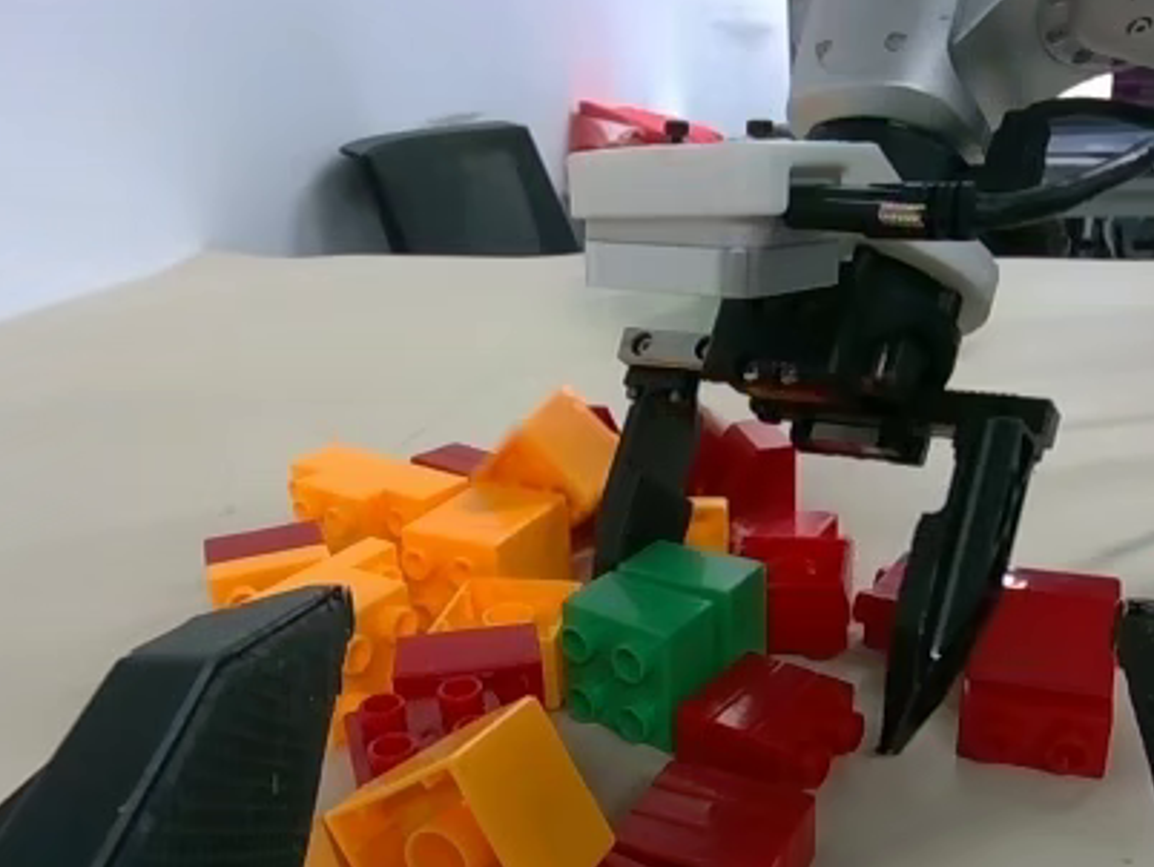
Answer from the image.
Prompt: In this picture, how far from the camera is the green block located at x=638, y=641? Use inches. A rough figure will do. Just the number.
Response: 10

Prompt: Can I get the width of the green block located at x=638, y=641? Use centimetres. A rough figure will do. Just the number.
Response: 3

